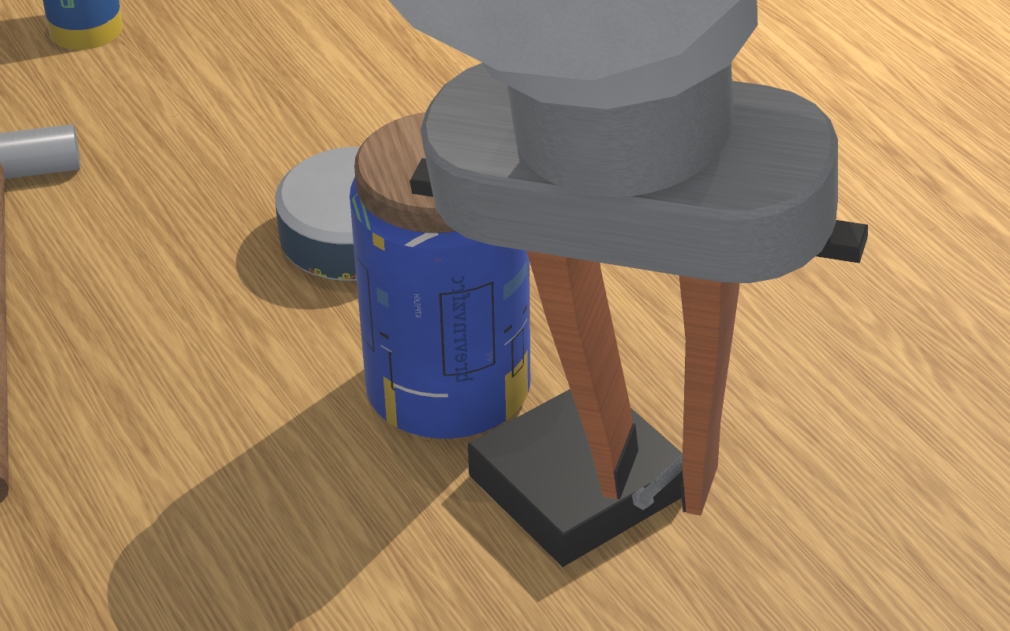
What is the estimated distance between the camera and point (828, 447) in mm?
1017

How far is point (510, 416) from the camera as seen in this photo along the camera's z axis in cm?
102.7

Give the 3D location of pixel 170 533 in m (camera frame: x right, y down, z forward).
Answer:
(-0.162, 0.106, 0.980)

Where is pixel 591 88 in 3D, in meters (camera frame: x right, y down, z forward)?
(0.021, -0.055, 0.492)

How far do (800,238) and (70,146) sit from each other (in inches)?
28.67

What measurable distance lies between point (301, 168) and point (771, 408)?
0.301 meters

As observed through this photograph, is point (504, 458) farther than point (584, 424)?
Yes

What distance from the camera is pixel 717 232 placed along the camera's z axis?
0.529 meters

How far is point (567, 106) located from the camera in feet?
1.673

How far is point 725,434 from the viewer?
3.361 feet

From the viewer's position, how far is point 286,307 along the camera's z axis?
1.102m

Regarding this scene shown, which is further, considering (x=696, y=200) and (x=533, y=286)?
(x=533, y=286)

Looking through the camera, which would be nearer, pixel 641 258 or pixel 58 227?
pixel 641 258

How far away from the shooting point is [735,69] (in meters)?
1.264

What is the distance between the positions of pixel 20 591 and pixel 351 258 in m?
0.262

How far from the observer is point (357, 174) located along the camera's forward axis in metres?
0.946

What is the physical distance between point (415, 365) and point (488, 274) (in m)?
0.065
